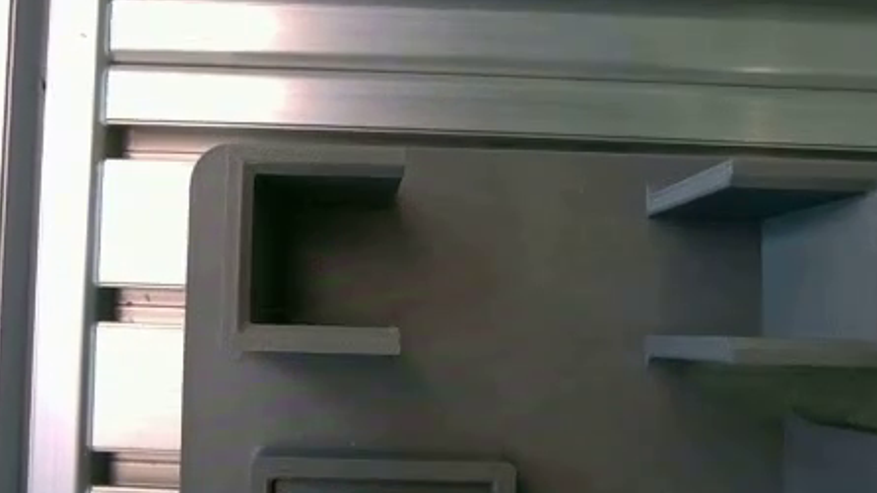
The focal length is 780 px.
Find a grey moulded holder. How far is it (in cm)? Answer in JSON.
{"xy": [832, 233], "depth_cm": 15.6}
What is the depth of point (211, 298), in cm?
18.5
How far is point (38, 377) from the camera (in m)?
0.191
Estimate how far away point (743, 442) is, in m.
0.182
